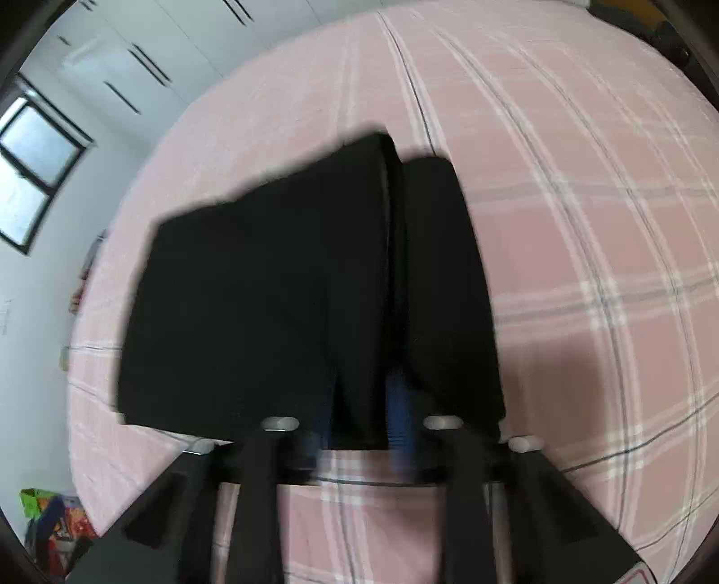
I'd like to know the distance between the point at (504, 391) and the point at (493, 234).
A. 1.9 inches
B. 3.5 inches
C. 1.0 inches
D. 0.6 inches
B

The point at (318, 87) or the point at (462, 166): which one is farther away from the camera?
A. the point at (462, 166)
B. the point at (318, 87)
B

Give the depth of the point at (123, 294) relative to the camera.
A. 12.9 inches
B. 3.3 inches
C. 6.6 inches
D. 1.7 inches
A

